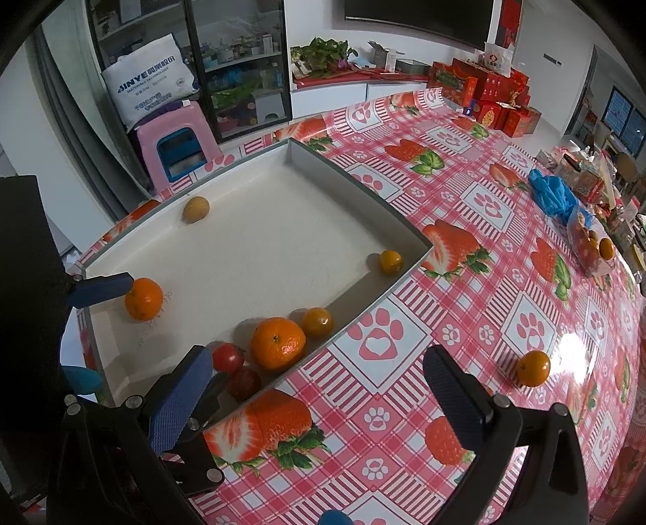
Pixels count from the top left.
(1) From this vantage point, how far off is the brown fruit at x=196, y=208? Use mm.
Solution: 236 millimetres.
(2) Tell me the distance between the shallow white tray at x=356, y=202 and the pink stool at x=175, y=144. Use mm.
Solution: 987 millimetres.
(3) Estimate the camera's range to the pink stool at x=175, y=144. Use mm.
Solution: 844 millimetres.
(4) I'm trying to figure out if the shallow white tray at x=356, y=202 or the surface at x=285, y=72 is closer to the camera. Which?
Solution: The shallow white tray at x=356, y=202.
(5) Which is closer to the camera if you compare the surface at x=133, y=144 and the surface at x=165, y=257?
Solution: The surface at x=165, y=257.
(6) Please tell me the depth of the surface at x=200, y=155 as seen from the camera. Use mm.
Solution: 1218 millimetres.
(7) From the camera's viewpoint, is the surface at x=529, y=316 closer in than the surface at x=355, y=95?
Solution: Yep.
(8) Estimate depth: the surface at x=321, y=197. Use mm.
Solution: 271 millimetres.
